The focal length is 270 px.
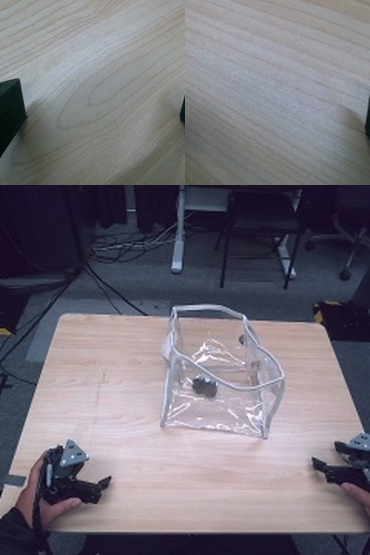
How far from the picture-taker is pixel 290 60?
0.394 feet

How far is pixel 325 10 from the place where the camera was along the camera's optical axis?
0.441 ft

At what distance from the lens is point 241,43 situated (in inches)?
4.79

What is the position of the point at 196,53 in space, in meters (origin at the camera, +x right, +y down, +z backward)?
(-0.036, -0.018, -0.117)

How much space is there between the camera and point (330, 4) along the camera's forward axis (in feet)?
0.45

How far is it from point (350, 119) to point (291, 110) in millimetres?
23

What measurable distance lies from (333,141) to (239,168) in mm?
36

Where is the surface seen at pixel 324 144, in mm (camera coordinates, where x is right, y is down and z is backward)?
(17, 19, -106)

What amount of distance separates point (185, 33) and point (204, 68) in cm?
2.1

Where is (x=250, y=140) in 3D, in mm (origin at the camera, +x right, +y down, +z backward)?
(-10, 18, -103)

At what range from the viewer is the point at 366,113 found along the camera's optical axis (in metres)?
0.11

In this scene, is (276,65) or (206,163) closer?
(206,163)

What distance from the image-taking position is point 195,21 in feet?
0.41

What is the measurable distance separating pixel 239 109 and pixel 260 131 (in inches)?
0.48

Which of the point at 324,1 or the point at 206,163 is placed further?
the point at 324,1

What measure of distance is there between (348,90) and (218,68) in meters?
0.06

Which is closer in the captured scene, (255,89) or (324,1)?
(255,89)

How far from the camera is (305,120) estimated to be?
0.358 ft

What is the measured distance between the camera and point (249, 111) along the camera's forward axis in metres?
0.11

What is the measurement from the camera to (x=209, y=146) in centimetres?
10.1
